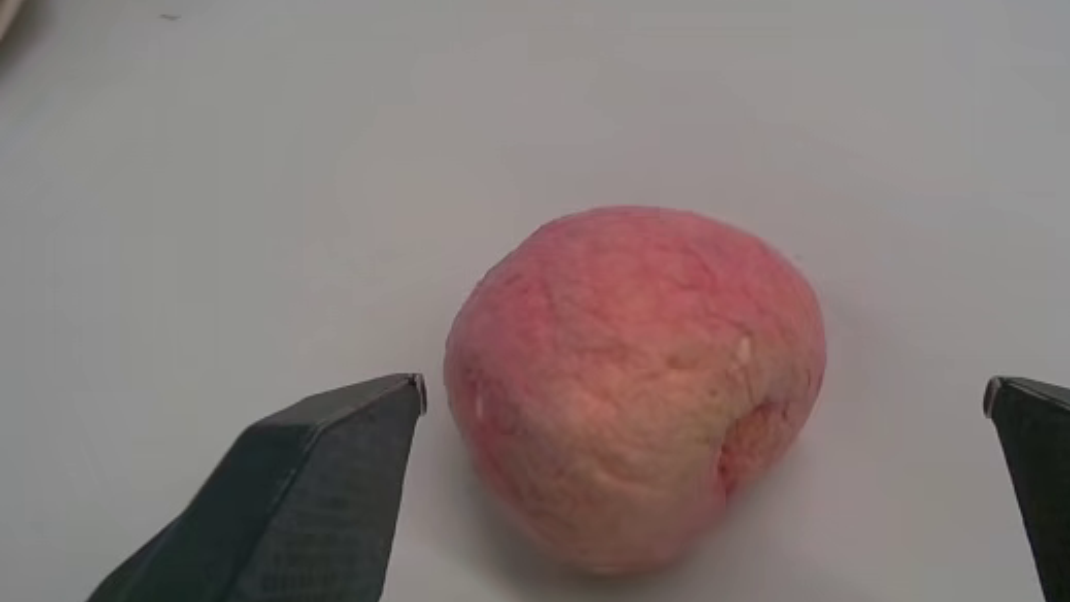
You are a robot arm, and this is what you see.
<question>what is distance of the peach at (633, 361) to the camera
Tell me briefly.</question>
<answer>11.8 cm.</answer>
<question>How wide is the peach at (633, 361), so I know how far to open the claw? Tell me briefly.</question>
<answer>Best guess: 5.9 cm.</answer>
